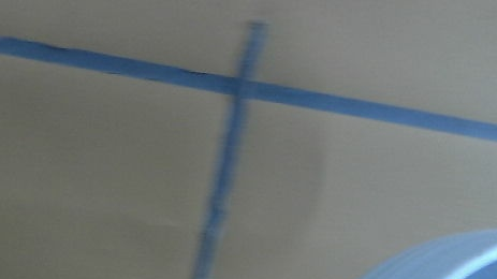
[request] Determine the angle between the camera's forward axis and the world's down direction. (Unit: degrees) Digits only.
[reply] 8
